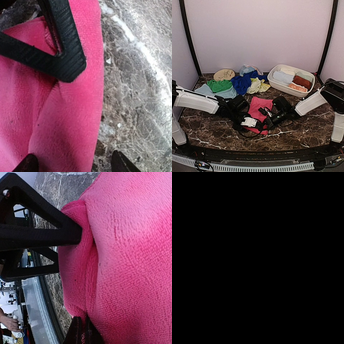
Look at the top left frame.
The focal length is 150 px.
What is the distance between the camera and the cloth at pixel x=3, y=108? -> 9.7 centimetres.
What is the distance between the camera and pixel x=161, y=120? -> 9.8 centimetres.
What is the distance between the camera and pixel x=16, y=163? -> 9.8 centimetres.
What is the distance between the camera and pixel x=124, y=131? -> 10.3 centimetres.
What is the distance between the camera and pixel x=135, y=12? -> 9.7 centimetres.
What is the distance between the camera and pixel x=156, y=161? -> 10.0 centimetres.
